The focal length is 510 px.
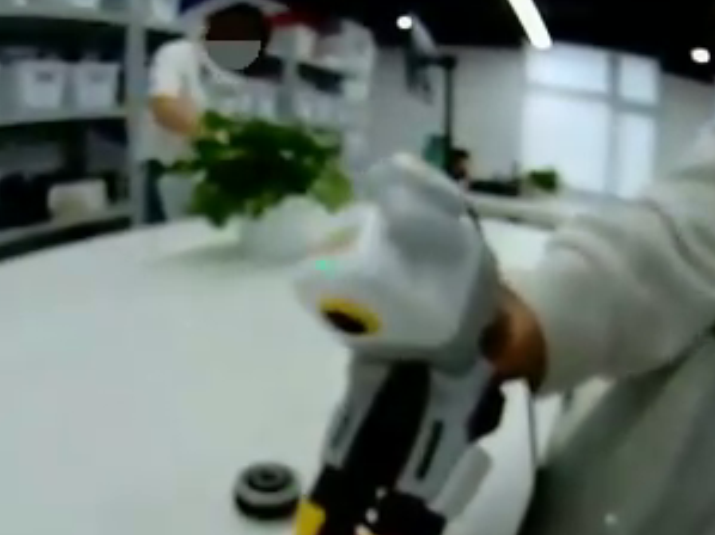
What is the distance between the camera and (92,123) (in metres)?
2.762

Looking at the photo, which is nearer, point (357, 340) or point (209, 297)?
point (357, 340)

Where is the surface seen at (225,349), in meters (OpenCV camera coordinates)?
(-0.144, 0.089, 0.538)

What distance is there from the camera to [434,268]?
20.4 centimetres

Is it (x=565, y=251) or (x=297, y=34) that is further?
(x=297, y=34)

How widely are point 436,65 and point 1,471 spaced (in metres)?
2.374

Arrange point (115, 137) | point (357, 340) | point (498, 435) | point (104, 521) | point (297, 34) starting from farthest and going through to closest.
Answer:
point (297, 34) > point (115, 137) > point (498, 435) > point (104, 521) > point (357, 340)

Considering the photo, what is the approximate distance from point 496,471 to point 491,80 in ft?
18.235

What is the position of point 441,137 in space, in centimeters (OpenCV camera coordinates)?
(39.8, -61.9, 231.3)

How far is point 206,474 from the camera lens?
31.6 centimetres

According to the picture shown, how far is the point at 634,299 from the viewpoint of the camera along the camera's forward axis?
272 millimetres

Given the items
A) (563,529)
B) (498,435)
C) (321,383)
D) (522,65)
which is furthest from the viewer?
(522,65)

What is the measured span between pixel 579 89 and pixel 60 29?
4.684m

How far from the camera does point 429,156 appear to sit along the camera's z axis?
2.346 metres

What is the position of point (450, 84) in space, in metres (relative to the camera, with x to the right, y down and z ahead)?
(0.467, -0.901, 2.337)

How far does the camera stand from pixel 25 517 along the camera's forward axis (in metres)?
0.243

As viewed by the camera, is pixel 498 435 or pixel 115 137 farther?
pixel 115 137

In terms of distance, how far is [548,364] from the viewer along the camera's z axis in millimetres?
259

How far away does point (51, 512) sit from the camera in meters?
0.253

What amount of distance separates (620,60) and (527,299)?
18.398 feet

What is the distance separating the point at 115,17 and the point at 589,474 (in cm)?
275.4

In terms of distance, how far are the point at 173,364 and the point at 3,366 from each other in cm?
20.5

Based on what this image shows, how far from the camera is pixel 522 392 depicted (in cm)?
49.3
